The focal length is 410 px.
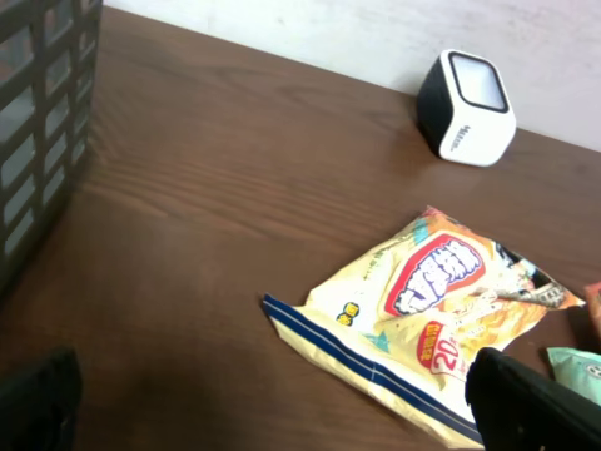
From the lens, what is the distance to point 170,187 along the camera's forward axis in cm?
31.5

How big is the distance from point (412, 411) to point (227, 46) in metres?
0.480

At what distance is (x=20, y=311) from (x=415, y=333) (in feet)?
0.721

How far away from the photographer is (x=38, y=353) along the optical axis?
20.0cm

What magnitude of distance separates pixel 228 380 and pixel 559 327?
282mm

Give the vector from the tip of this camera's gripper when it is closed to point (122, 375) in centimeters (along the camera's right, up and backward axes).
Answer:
(-8.6, -4.5, -11.2)

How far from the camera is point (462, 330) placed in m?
0.274

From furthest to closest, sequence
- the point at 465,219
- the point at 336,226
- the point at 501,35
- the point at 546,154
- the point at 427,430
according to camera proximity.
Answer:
1. the point at 546,154
2. the point at 501,35
3. the point at 465,219
4. the point at 336,226
5. the point at 427,430

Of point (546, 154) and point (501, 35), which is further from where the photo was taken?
point (546, 154)

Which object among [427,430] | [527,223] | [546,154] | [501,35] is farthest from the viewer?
[546,154]

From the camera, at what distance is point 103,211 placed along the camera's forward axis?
10.91 inches

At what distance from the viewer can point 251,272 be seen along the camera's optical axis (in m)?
0.283

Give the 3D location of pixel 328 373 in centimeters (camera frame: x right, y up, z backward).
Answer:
(1.7, -9.0, -24.9)

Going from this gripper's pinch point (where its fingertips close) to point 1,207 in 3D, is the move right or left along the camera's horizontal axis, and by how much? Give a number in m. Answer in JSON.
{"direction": "left", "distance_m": 0.116}

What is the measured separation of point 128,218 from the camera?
280 millimetres

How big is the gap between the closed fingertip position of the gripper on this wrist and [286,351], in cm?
16.0

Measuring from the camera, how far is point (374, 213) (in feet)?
1.234

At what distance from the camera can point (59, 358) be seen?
85 mm

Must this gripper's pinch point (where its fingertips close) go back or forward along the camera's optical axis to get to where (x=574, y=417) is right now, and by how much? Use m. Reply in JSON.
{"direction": "back", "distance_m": 0.029}

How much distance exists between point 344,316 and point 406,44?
428mm

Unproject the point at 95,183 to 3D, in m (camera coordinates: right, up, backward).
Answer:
(-0.153, 0.031, -0.292)

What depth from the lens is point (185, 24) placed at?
52.4 cm

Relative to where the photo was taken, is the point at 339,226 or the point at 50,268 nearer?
the point at 50,268

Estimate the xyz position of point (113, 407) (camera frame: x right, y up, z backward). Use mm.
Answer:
(-94, -91, -195)

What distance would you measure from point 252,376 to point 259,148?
0.743 feet

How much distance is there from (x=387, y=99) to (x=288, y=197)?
0.289 metres

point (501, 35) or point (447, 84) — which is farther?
point (501, 35)
